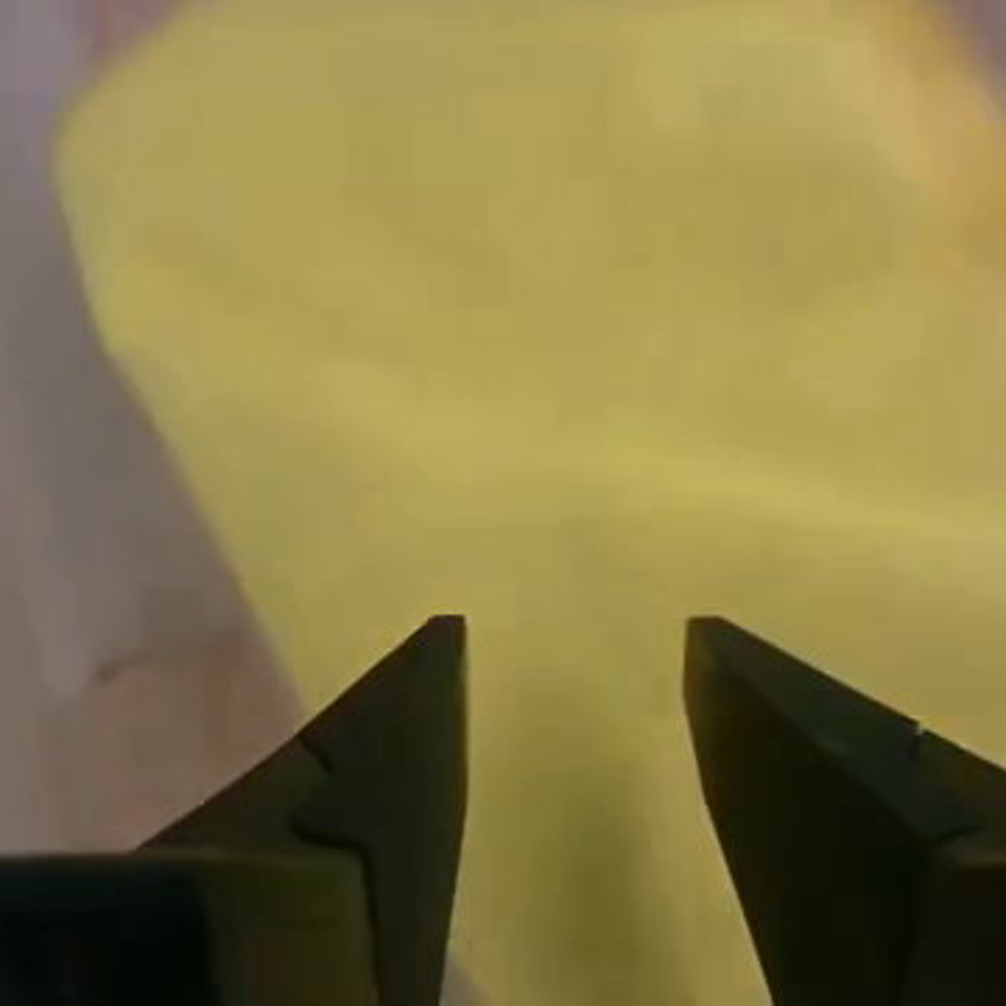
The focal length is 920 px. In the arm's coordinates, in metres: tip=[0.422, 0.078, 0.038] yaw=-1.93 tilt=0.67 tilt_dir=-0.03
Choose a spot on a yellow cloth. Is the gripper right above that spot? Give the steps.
Yellow cloth: at (618, 303)
Going straight down, the gripper lands at: (640, 686)
Offset right in the picture ≈ -0.001 m
Offset up in the picture ≈ 0.069 m
Picture right, in the arm's axes = (cos(yaw), sin(yaw)) = (cos(-1.93), sin(-1.93)) = (-0.352, -0.936)
Picture up, in the arm's axes = (-sin(yaw), cos(yaw)) = (0.936, -0.352)
Move = offset right * picture right + offset up * picture up = -0.001 * (-0.352, -0.936) + 0.069 * (0.936, -0.352) = (0.065, -0.023) m
Target = tip + move = (0.422, 0.078) + (0.065, -0.023) = (0.487, 0.055) m
Length of the move = sqrt(0.065^2 + (-0.023)^2) = 0.069 m
Lined up (within 0.02 m)? 0.069 >= 0.02, so no
